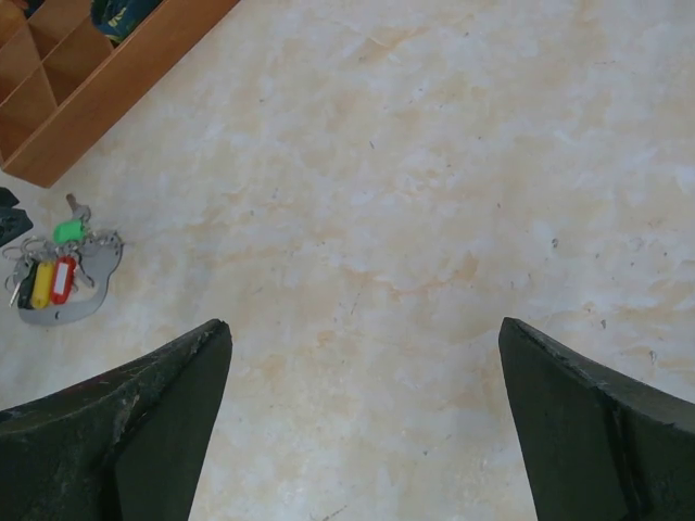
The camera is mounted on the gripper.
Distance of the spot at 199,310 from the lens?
39.9 centimeters
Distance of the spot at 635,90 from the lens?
28.9 centimeters
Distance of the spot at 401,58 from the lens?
37.7 centimeters
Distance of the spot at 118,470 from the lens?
8.4 centimeters
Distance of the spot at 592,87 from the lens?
30.2 centimeters
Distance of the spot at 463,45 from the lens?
35.5 centimeters
